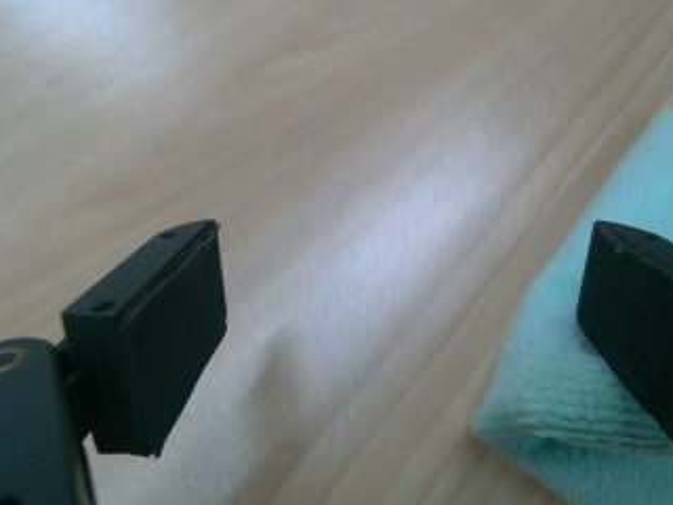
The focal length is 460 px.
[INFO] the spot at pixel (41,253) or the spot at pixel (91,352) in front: spot at pixel (91,352)
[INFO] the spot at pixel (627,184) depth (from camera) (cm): 13.4
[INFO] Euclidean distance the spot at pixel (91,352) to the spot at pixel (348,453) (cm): 7.5
